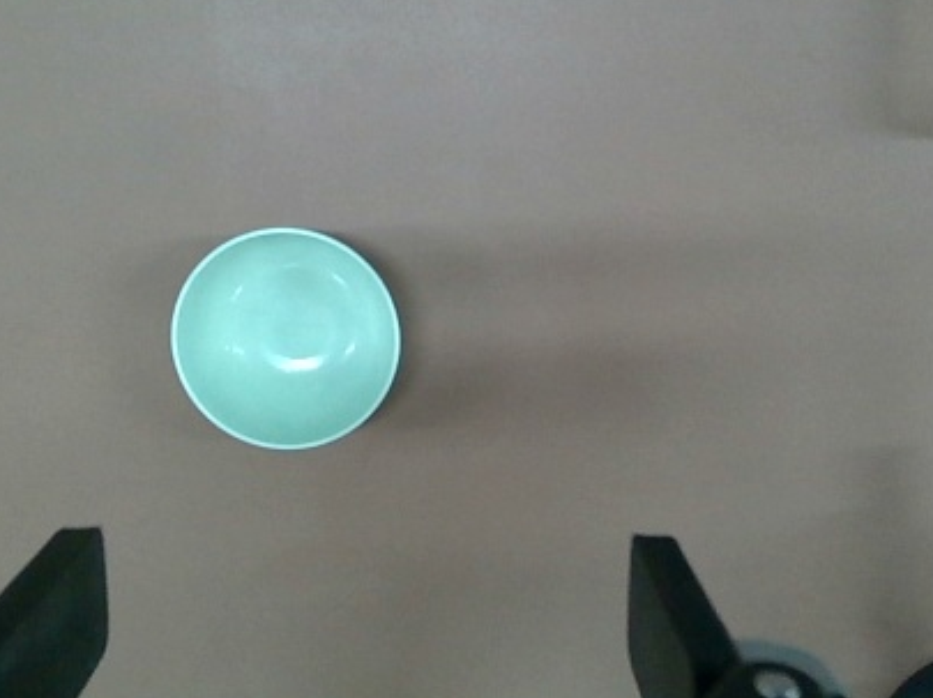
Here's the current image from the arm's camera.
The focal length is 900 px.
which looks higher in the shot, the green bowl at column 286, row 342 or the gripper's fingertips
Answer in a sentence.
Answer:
In the shot, the green bowl at column 286, row 342 appears higher than the gripper's fingertips.
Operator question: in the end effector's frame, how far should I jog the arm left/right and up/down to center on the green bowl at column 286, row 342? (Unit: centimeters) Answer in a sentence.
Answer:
In the gripper frame, pointing the fingers straight at the green bowl at column 286, row 342 calls for a shift of 8.0cm left and 6.0cm down.
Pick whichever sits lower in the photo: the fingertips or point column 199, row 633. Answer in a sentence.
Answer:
In the photo, point column 199, row 633 appears lower than the fingertips.
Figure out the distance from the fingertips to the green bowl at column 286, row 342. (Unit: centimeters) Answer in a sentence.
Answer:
Right now, the green bowl is 41.8cm from the gripper tips.
